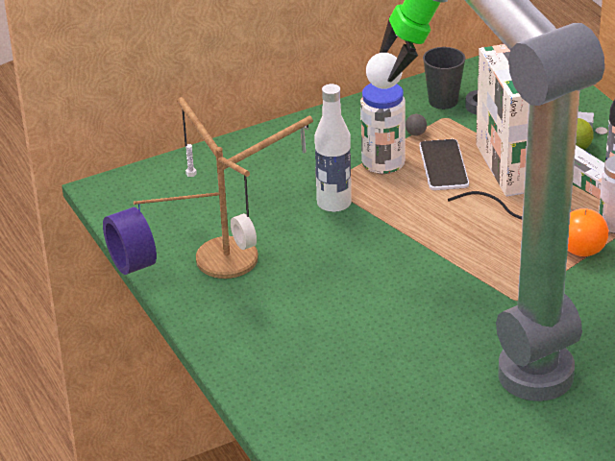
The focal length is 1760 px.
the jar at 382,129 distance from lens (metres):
3.05
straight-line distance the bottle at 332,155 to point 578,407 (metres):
0.63
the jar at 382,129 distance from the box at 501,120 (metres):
0.21
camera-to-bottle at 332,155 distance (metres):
2.96
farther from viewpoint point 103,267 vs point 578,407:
point 103,267
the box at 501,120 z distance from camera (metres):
3.00
